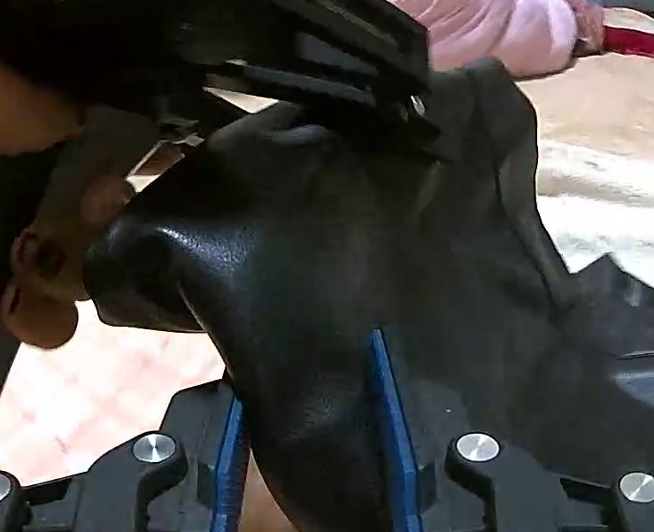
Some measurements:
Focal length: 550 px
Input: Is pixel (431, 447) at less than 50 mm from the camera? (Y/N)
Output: N
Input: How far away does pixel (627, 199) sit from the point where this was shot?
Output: Around 472 mm
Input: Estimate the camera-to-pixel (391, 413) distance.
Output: Around 94 mm
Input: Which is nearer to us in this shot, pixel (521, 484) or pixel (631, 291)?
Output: Pixel (521, 484)
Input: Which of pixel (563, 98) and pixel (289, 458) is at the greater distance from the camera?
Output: Pixel (563, 98)
